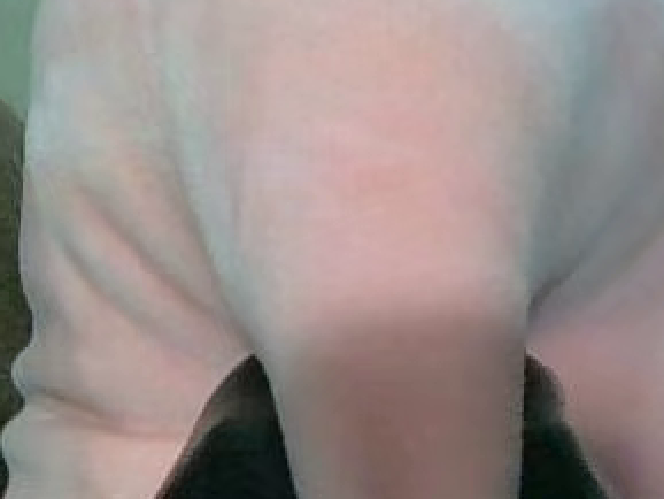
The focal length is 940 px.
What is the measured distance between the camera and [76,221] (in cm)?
11.5

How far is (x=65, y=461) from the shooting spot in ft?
0.364

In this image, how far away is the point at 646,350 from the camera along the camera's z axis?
109 millimetres

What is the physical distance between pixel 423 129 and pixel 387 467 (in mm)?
26

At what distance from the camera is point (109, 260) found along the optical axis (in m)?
0.113

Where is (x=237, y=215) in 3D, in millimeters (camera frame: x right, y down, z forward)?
(-8, -3, 78)

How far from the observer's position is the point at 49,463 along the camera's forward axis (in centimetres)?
11.2

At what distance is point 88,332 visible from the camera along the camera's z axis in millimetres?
114

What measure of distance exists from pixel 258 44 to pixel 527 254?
3.0cm

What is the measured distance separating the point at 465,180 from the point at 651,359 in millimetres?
49

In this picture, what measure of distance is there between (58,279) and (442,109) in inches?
2.46

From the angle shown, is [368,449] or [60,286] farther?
[60,286]

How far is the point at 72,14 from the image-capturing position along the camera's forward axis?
12.1 cm

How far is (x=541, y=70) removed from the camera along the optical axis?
82 millimetres

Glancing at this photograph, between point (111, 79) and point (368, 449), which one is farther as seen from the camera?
point (111, 79)

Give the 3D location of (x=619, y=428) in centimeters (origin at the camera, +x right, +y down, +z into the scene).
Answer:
(3.3, 2.1, 10.8)

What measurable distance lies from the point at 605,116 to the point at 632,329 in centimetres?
2.8

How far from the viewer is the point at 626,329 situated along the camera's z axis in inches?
4.26

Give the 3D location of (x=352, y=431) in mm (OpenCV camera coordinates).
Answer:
(1, 13, 64)
